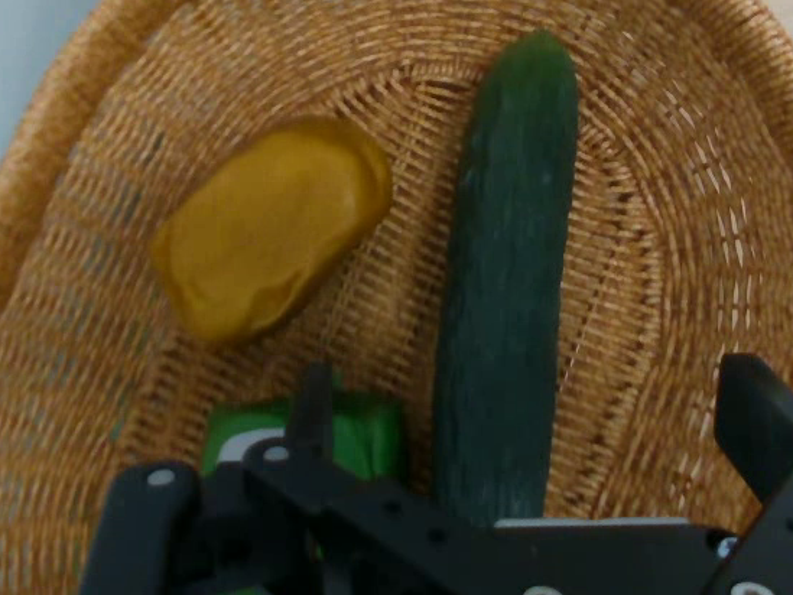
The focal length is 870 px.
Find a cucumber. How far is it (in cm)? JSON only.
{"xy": [500, 286], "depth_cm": 27.9}
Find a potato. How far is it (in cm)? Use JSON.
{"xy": [272, 227], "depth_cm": 28.9}
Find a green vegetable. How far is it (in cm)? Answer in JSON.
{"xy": [350, 438], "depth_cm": 26.7}
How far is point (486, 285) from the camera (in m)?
0.280
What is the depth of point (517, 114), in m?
0.293
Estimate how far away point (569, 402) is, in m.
0.311
